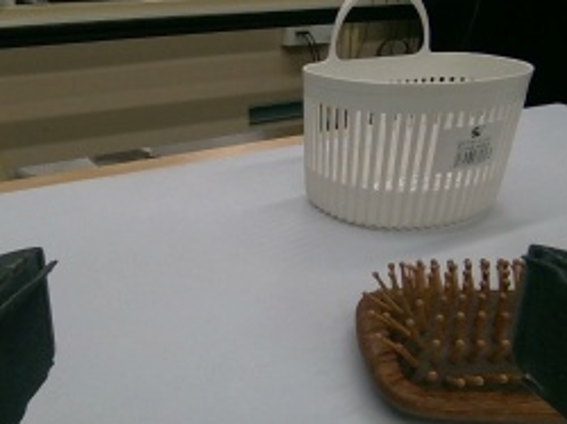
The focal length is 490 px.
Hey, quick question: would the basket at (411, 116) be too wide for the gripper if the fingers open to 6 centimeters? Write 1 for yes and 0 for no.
1
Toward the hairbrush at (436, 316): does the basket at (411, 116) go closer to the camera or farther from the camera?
closer
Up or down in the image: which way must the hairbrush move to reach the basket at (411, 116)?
up
